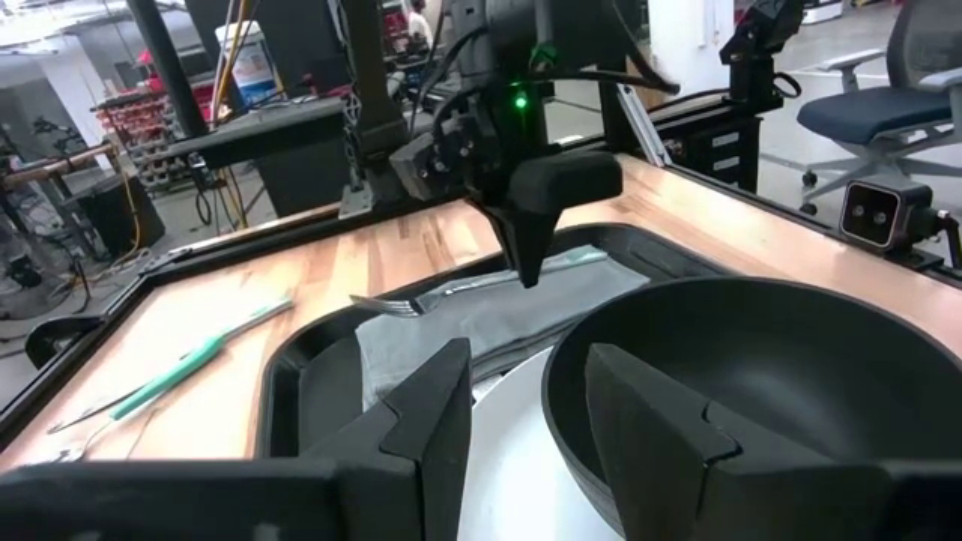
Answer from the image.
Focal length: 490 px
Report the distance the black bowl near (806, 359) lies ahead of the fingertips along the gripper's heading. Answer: 10.7 cm
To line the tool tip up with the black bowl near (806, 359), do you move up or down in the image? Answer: Down
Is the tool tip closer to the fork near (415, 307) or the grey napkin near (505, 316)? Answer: The grey napkin
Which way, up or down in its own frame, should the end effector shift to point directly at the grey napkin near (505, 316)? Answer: Down
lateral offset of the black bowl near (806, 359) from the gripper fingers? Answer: 14.3 cm right
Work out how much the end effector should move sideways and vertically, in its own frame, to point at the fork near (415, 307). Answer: 7.3 cm left, 12.0 cm down
